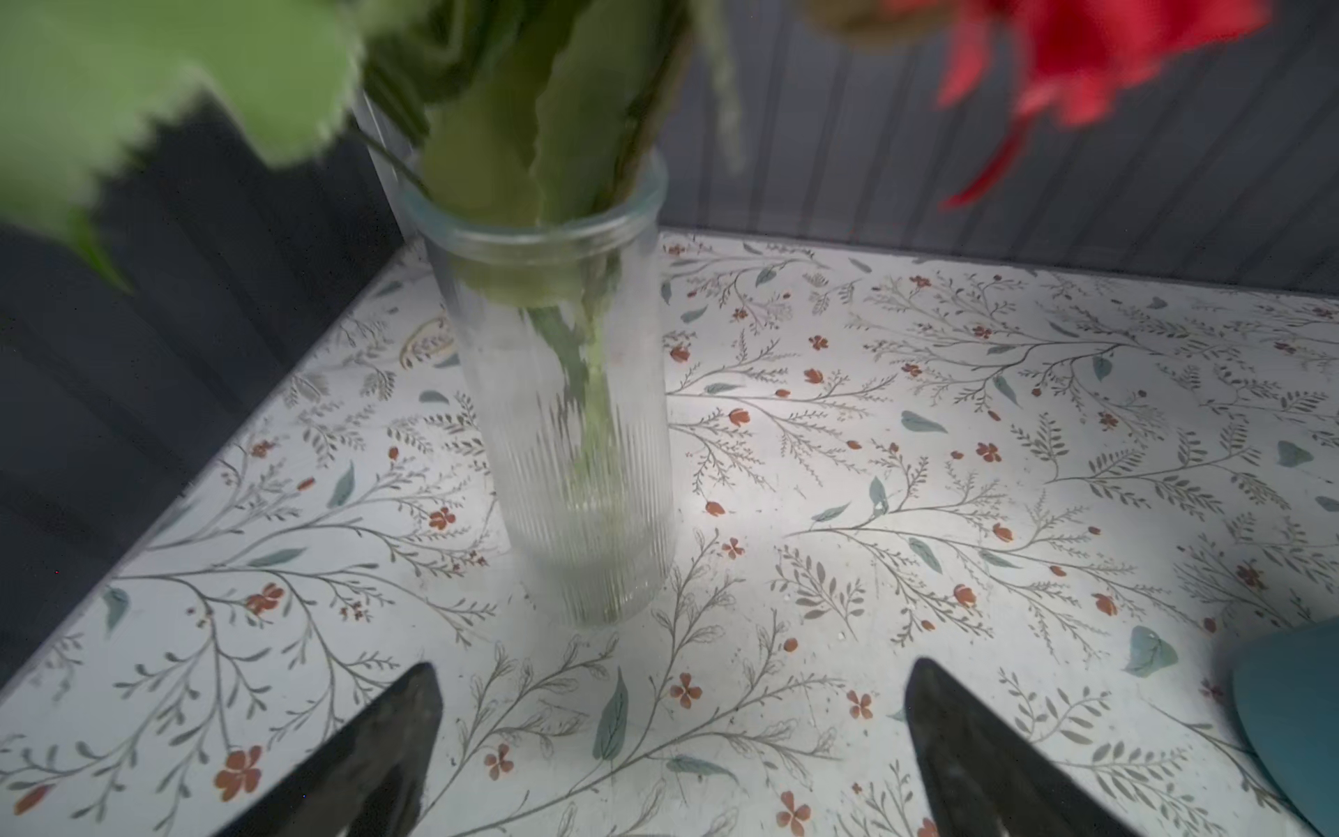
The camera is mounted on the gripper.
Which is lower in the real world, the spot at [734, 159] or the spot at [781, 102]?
The spot at [734, 159].
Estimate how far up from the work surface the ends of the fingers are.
0.146m.
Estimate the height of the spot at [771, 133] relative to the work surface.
0.080m.
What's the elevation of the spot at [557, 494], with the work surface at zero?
0.100m.
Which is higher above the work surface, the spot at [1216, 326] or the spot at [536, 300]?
The spot at [536, 300].
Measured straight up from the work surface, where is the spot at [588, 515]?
0.089m.
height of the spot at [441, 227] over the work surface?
0.198m.
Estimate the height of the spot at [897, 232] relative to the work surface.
0.000m.
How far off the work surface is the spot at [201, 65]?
0.236m.
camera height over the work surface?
0.250m.
